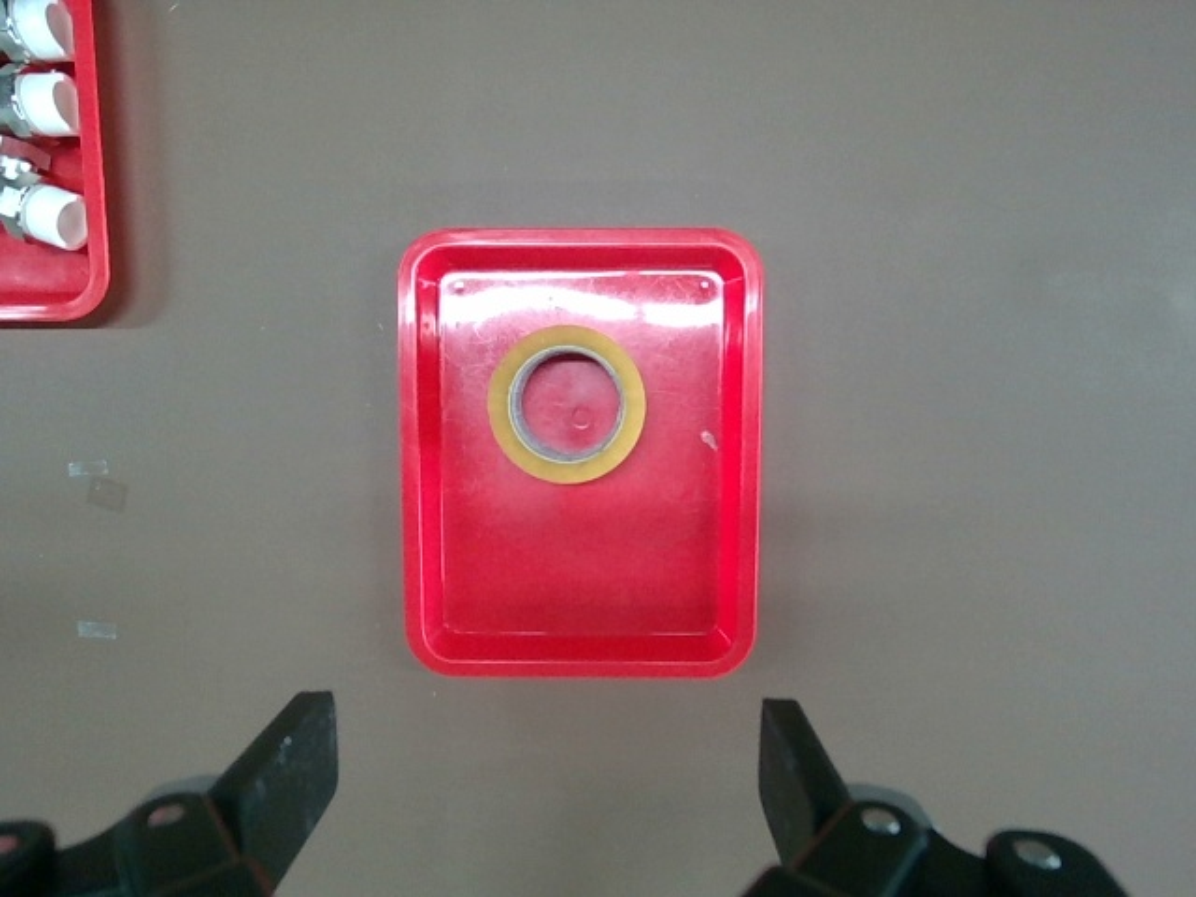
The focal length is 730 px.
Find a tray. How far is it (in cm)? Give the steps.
Pixel: (580, 365)
Endpoints: (580, 230), (580, 675)
Size in the image = 675 - 230 = 445 px
Actual size ~ 33.2 cm
Distance from the camera = focal length * actual size / size in the image = 730 * 33.2 / 445 = 54.5 cm
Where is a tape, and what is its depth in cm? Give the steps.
Pixel: (537, 458)
Endpoints: (488, 404), (645, 404)
Size in the image = 645 - 488 = 157 px
Actual size ~ 11.1 cm
Distance from the camera = focal length * actual size / size in the image = 730 * 11.1 / 157 = 51.6 cm
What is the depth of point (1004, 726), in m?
0.58
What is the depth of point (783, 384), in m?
0.56
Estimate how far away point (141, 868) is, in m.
0.10
